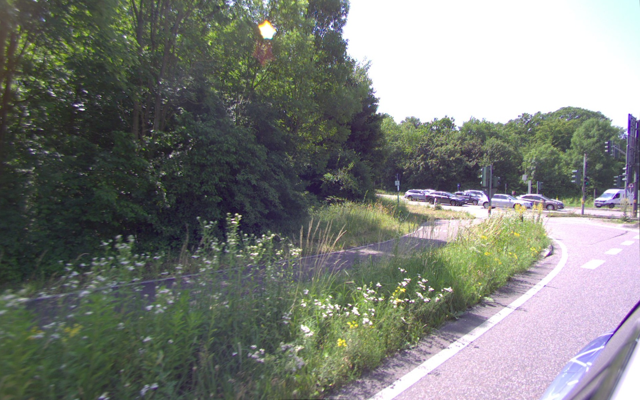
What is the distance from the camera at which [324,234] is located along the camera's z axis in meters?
11.5

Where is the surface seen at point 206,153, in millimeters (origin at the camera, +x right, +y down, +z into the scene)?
(-2663, -1012, 8058)

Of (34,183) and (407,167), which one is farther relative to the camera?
(407,167)

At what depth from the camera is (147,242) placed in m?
7.92

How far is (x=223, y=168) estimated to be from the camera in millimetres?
8475

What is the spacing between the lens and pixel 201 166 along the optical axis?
28.0 ft

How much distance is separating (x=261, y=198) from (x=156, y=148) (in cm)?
328

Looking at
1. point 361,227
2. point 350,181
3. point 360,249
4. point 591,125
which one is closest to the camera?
point 360,249

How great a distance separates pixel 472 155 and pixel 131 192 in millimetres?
63281

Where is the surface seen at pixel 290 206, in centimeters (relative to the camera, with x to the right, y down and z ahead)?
(-81, 31, 1062)

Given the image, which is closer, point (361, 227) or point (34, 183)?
point (34, 183)

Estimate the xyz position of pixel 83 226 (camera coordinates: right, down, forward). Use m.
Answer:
(-4.91, 0.63, 7.00)

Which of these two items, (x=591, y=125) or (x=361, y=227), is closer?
(x=361, y=227)

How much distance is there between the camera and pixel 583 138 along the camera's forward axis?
55438 millimetres

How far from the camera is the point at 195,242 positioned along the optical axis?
898 centimetres

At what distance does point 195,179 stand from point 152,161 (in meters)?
1.25

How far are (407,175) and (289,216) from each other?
5733 cm

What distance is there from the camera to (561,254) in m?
8.70

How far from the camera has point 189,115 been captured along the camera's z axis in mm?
7778

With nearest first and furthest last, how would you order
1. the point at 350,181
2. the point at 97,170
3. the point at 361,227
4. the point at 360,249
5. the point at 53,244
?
the point at 53,244
the point at 97,170
the point at 360,249
the point at 361,227
the point at 350,181

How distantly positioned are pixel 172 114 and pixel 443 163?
204ft

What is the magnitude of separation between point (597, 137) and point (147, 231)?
67926 mm

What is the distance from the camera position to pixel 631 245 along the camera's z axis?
1044 cm
